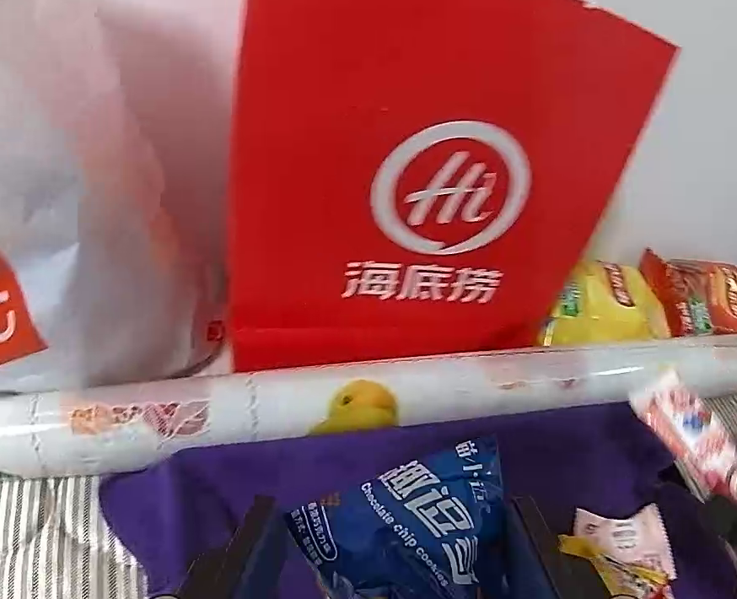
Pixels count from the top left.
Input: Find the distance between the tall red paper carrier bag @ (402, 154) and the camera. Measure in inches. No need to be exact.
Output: ~10 in
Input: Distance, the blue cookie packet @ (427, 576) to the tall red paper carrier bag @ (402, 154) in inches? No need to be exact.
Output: ~8 in
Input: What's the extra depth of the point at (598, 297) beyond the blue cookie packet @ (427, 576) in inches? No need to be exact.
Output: ~12 in
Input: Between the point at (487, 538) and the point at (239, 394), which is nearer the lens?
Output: the point at (487, 538)
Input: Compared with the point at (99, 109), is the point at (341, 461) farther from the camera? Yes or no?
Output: yes
